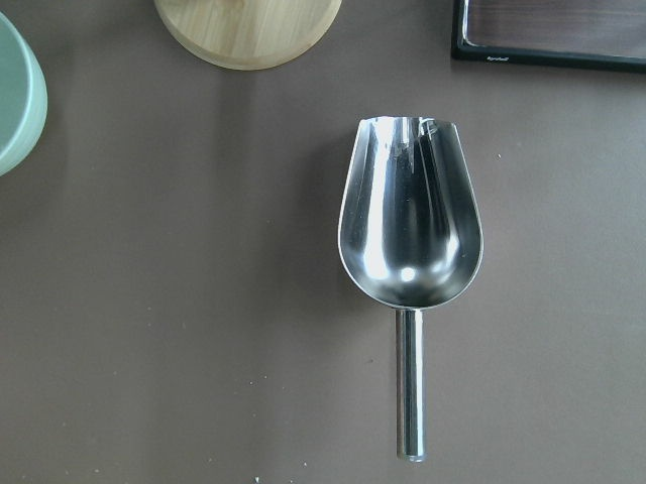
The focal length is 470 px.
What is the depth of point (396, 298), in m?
0.311
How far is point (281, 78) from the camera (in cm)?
36.2
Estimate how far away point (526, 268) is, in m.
0.353
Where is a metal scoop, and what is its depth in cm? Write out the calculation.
Position in the image: (409, 224)
Opposite edges: (410, 118), (410, 460)
Span in the image = 460 - 118 = 342 px
Real span ≈ 23.7 cm
Distance from the camera = focal length * real span / span in the image = 470 * 23.7 / 342 = 32.6 cm
